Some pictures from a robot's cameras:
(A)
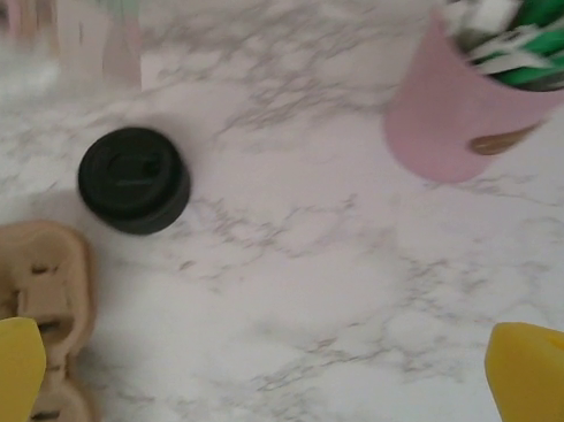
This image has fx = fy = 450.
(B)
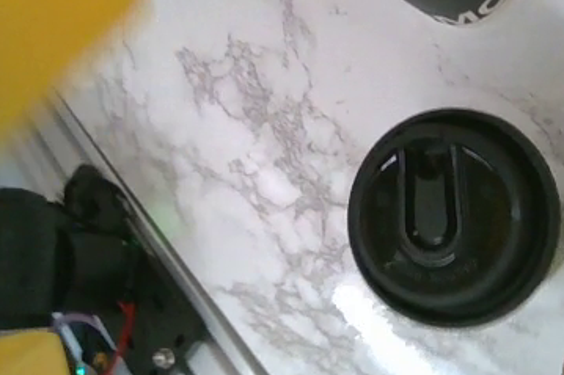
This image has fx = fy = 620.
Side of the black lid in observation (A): left.
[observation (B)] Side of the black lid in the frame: right.
